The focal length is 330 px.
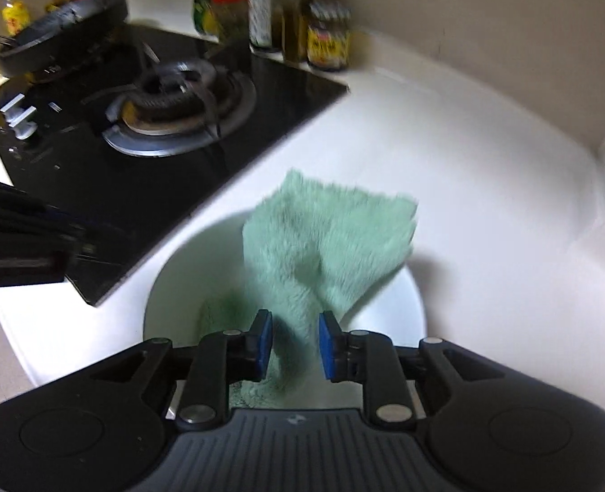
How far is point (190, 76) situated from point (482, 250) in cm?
39.1

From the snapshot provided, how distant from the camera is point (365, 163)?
35.3cm

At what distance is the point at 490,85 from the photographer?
0.39 meters

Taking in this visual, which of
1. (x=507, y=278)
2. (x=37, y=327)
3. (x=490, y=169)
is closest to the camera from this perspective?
(x=37, y=327)

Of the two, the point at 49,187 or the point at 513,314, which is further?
the point at 49,187

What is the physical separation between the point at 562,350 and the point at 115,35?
2.752ft

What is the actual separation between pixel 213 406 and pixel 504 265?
31.5 cm

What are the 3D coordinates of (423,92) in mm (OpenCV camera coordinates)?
(183, -228, 443)

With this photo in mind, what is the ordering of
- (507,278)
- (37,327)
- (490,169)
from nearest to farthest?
(37,327) < (507,278) < (490,169)

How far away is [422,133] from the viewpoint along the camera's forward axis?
388 millimetres

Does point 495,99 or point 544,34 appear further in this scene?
point 495,99

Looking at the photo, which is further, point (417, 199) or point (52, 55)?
point (52, 55)

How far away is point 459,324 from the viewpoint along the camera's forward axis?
25.5cm

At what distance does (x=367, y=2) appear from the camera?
0.41 m

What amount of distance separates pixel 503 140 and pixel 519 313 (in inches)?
10.30

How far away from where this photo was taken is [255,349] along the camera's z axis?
9.8 centimetres

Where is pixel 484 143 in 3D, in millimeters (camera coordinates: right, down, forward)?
(244, -134, 387)

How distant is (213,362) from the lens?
7.8cm

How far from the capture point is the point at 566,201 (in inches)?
13.29

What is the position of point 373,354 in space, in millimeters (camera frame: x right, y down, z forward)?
(19, 29, 84)

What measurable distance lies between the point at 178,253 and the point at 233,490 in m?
0.18

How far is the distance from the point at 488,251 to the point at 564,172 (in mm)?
235

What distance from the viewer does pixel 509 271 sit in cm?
28.4
